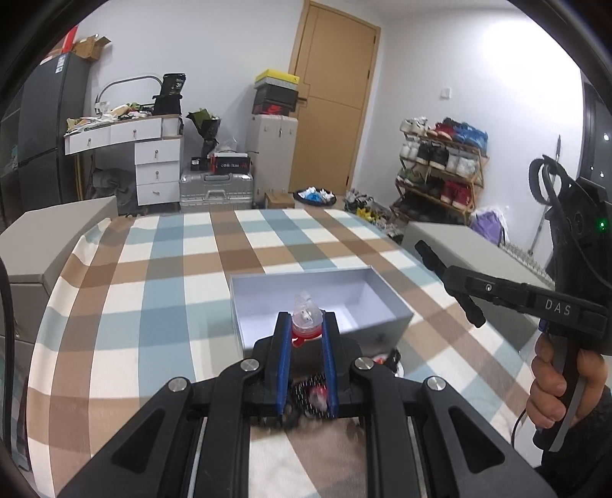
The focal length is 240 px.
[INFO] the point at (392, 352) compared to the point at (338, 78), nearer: the point at (392, 352)
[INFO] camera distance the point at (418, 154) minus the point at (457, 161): 203 mm
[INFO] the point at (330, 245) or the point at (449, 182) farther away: the point at (449, 182)
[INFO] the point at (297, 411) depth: 162 mm
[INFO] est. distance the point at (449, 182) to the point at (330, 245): 1272 mm
